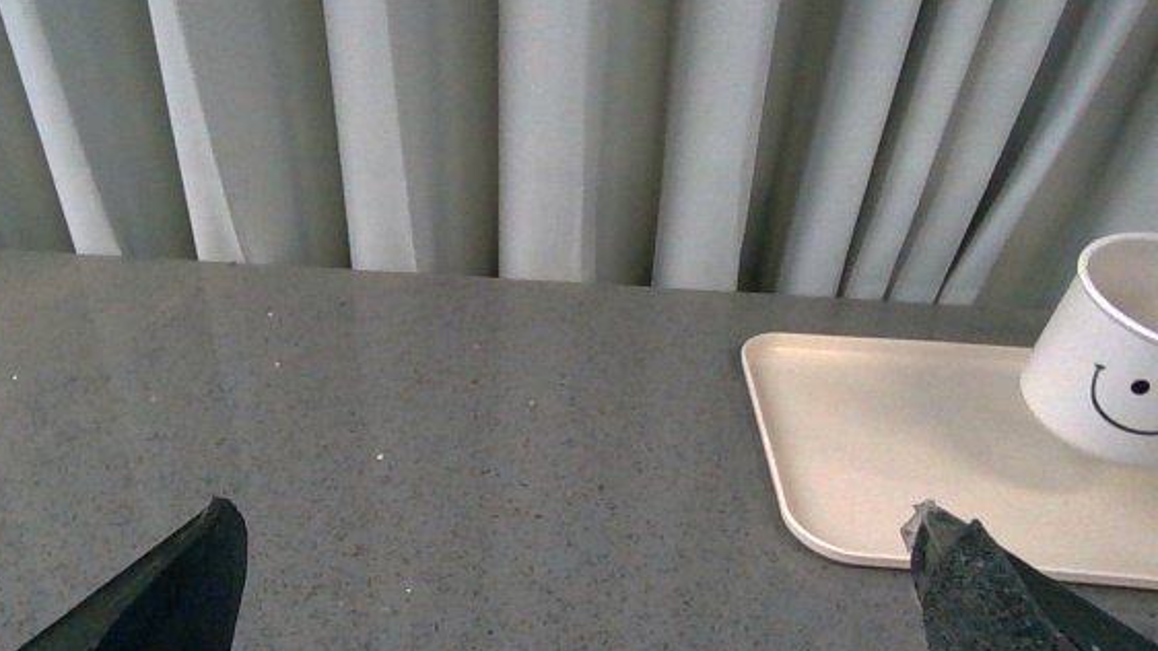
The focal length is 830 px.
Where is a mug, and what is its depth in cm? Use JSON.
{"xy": [1091, 371], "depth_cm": 38.8}
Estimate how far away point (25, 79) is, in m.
0.631
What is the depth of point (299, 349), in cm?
60.0
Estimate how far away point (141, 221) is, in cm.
72.7
